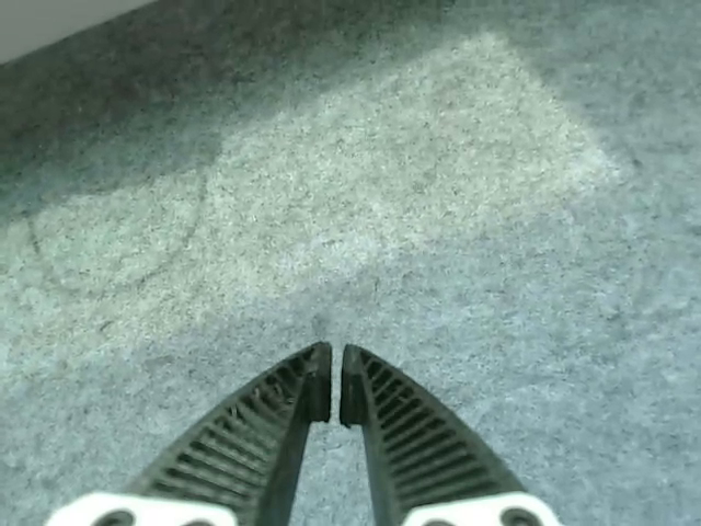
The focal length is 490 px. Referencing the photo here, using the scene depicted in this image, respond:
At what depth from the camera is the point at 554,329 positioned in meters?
0.194

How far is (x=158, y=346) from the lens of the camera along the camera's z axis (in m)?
0.221

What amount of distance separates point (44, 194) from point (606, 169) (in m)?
0.285

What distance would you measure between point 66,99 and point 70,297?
135mm

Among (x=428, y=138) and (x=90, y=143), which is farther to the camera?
(x=90, y=143)

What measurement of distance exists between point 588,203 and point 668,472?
0.351 ft

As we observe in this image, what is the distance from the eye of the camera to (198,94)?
28.1 cm

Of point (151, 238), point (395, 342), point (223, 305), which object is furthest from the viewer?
point (151, 238)

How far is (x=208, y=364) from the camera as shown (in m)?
0.213

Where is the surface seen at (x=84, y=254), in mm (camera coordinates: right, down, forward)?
(-139, -4, 249)

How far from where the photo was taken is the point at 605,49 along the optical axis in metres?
0.243

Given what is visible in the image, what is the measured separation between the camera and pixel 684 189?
20.7cm

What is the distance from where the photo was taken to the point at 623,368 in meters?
0.184

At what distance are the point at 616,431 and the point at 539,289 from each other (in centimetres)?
5.8

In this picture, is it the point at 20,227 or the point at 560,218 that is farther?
the point at 20,227

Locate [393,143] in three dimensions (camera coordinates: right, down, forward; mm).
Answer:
(16, -59, 244)

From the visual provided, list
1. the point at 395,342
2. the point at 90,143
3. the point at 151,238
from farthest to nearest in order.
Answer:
the point at 90,143 → the point at 151,238 → the point at 395,342

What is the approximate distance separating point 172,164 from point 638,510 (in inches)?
10.04

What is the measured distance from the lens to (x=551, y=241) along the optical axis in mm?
208

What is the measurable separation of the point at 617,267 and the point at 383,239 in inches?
3.79

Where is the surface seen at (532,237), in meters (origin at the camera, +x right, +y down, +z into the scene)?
(0.073, -0.011, 0.211)

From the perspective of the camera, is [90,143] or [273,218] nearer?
[273,218]

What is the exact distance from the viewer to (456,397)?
190 mm
